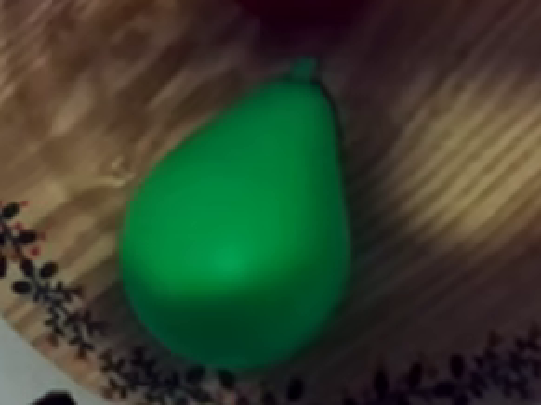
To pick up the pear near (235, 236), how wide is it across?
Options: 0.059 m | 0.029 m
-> 0.059 m
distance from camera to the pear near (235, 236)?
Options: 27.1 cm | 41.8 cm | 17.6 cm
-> 17.6 cm
